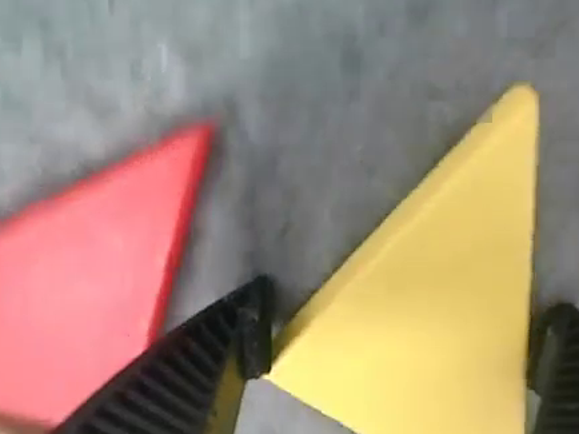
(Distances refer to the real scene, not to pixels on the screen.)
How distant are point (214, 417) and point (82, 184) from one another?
45 mm

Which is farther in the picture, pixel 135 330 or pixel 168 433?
pixel 135 330

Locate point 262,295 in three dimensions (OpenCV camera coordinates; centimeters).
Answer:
(-0.5, 1.4, 10.9)

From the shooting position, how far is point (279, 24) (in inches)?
3.54

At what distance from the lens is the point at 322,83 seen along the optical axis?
94 millimetres

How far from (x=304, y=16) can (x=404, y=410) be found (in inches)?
2.98

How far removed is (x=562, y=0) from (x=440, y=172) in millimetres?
30

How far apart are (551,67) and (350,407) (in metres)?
0.071

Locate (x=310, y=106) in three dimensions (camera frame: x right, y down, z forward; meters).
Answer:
(0.003, -0.018, 0.096)

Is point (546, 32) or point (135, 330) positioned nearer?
point (546, 32)

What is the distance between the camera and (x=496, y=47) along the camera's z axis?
0.090 meters

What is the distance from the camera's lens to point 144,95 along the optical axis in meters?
0.097

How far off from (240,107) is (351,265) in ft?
0.111

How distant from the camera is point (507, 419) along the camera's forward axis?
4.66 inches

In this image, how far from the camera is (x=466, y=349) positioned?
111 millimetres

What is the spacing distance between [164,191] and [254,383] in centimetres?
4.9

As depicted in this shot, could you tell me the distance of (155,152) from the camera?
0.099 meters

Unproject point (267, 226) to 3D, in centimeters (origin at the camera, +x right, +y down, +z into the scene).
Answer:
(-0.4, 0.2, 10.8)

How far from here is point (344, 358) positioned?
4.43 inches

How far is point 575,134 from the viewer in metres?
0.096

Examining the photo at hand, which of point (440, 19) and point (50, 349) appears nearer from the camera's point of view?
point (440, 19)
